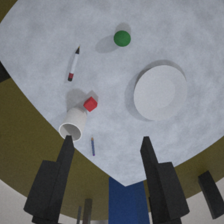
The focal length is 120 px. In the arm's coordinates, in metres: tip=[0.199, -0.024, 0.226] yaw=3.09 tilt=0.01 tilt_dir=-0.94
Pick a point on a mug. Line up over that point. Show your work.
Mug: pixel (74, 119)
Spot straight below the gripper: (108, 83)
Offset right in the image: about -0.092 m
Offset up in the image: about -0.083 m
Image right, in the arm's axes = (cos(yaw), sin(yaw)) = (cos(3.09), sin(3.09)) = (-0.999, 0.052)
Image up, in the arm's axes = (-sin(yaw), cos(yaw)) = (-0.052, -0.999)
Move = offset right * image right + offset up * image up = -0.092 * (-0.999, 0.052) + (-0.083) * (-0.052, -0.999) = (0.096, 0.078) m
New position = tip + move = (0.199, -0.024) + (0.096, 0.078) = (0.295, 0.054) m
Distance to move = sqrt(0.096^2 + 0.078^2) = 0.124 m
Lined up before moving (within 0.02 m)? 0.124 >= 0.02, so no
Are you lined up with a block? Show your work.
Block: pixel (90, 104)
Spot straight below the gripper: (108, 83)
Offset right in the image: about -0.051 m
Offset up in the image: about -0.055 m
Image right, in the arm's axes = (cos(yaw), sin(yaw)) = (cos(3.09), sin(3.09)) = (-0.999, 0.052)
Image up, in the arm's axes = (-sin(yaw), cos(yaw)) = (-0.052, -0.999)
Move = offset right * image right + offset up * image up = -0.051 * (-0.999, 0.052) + (-0.055) * (-0.052, -0.999) = (0.054, 0.052) m
New position = tip + move = (0.199, -0.024) + (0.054, 0.052) = (0.253, 0.028) m
Distance to move = sqrt(0.054^2 + 0.052^2) = 0.075 m
Lined up (within 0.02 m)? 0.075 >= 0.02, so no
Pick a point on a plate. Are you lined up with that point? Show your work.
Plate: pixel (160, 93)
Spot straight below the gripper: (108, 83)
Offset right in the image: about 0.160 m
Offset up in the image: about -0.025 m
Image right, in the arm's axes = (cos(yaw), sin(yaw)) = (cos(3.09), sin(3.09)) = (-0.999, 0.052)
Image up, in the arm's axes = (-sin(yaw), cos(yaw)) = (-0.052, -0.999)
Move = offset right * image right + offset up * image up = 0.160 * (-0.999, 0.052) + (-0.025) * (-0.052, -0.999) = (-0.159, 0.033) m
New position = tip + move = (0.199, -0.024) + (-0.159, 0.033) = (0.040, 0.009) m
Distance to move = sqrt((-0.159)^2 + 0.033^2) = 0.162 m
Lined up (within 0.02 m)? 0.162 >= 0.02, so no
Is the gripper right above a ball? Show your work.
Ball: pixel (122, 38)
Spot straight below the gripper: (108, 83)
Offset right in the image: about 0.030 m
Offset up in the image: about 0.123 m
Image right, in the arm's axes = (cos(yaw), sin(yaw)) = (cos(3.09), sin(3.09)) = (-0.999, 0.052)
Image up, in the arm's axes = (-sin(yaw), cos(yaw)) = (-0.052, -0.999)
Move = offset right * image right + offset up * image up = 0.030 * (-0.999, 0.052) + 0.123 * (-0.052, -0.999) = (-0.036, -0.121) m
New position = tip + move = (0.199, -0.024) + (-0.036, -0.121) = (0.163, -0.145) m
Distance to move = sqrt((-0.036)^2 + (-0.121)^2) = 0.126 m
Lined up (within 0.02 m)? 0.126 >= 0.02, so no
